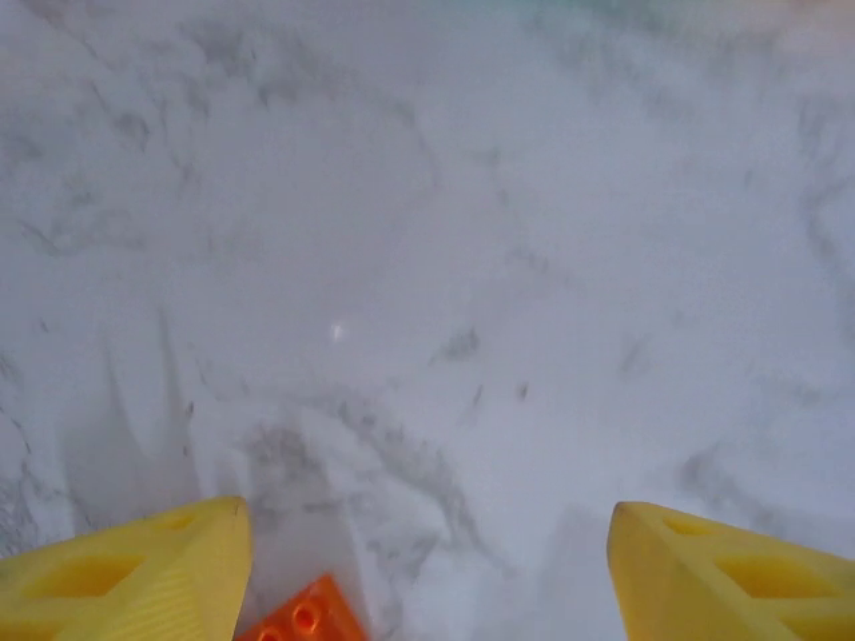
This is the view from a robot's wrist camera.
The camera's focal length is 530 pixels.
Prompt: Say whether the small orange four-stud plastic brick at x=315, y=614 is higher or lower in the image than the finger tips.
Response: lower

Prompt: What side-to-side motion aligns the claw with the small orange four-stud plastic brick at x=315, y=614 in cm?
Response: left 3.9cm

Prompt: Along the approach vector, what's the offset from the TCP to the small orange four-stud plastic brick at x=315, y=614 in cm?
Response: 4.9cm

